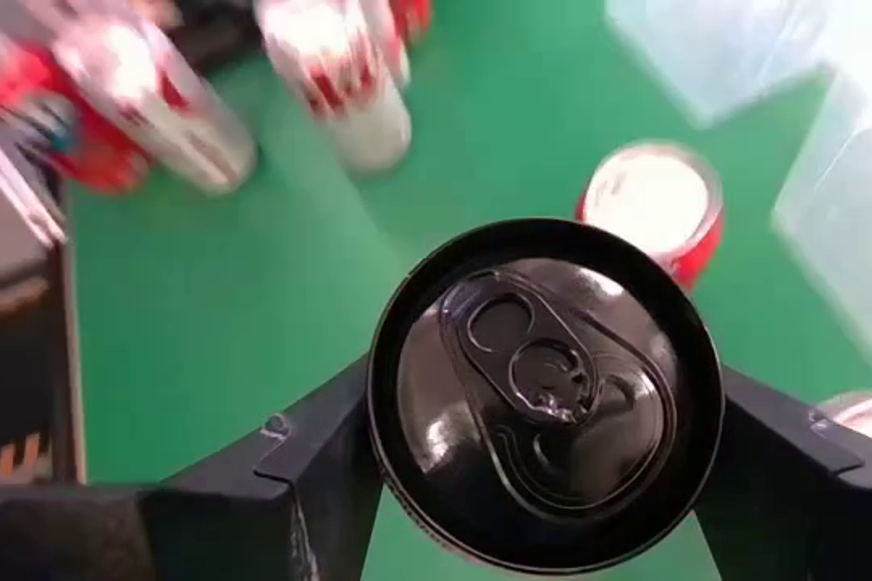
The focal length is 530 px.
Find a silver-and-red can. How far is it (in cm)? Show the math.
Location: (649, 200)
Edge pixels: (601, 165), (719, 240)
Size in pixels = sqrt((719 - 601)^2 + (240 - 165)^2) = 140 px
Actual size: about 6.1 cm
Distance = focal length * actual size / size in pixels = 530 * 6.1 / 140 = 23.1 cm
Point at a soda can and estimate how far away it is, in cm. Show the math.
Location: (115, 54)
Edge pixels: (125, 129), (192, 70)
Size in pixels = sqrt((192 - 125)^2 + (129 - 70)^2) = 89 px
Actual size: about 5.9 cm
Distance = focal length * actual size / size in pixels = 530 * 5.9 / 89 = 35.1 cm
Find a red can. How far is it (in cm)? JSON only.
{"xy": [26, 94], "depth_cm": 35.1}
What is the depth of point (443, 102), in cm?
42.6
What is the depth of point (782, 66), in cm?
38.6
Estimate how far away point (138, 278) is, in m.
0.406
